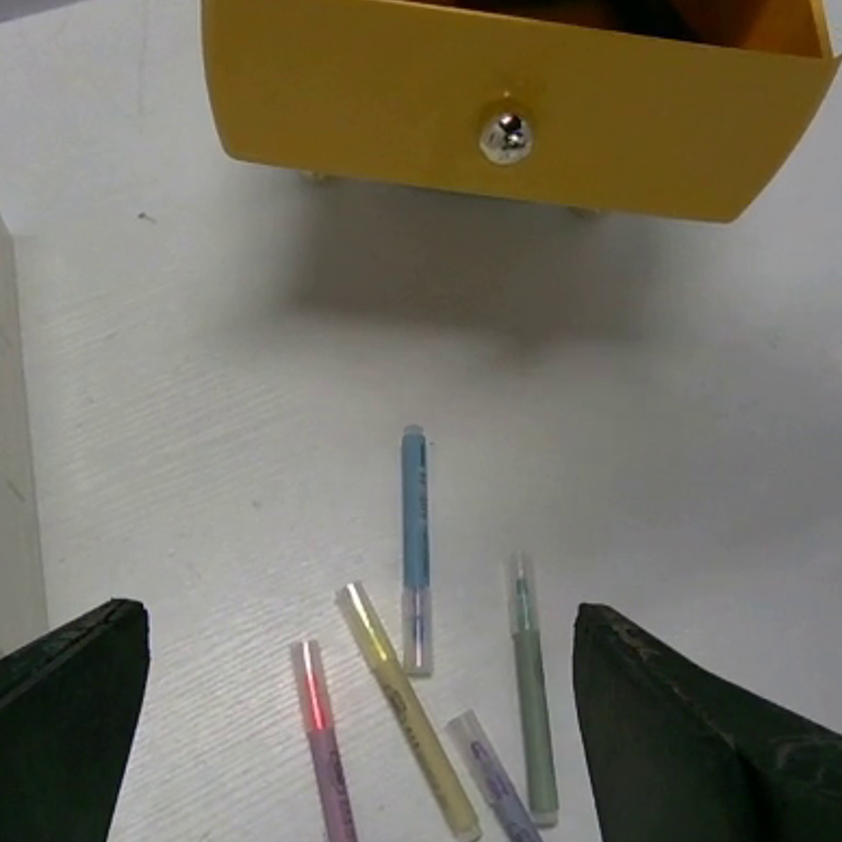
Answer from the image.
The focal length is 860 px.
Answer right or left: which side of the gripper is the silver knob on in the image?
Answer:
right
Is a 42 cm forward movement of the gripper going to overshoot the silver knob with the fingertips? Write 1 for yes and 0 for no.
Answer:
1
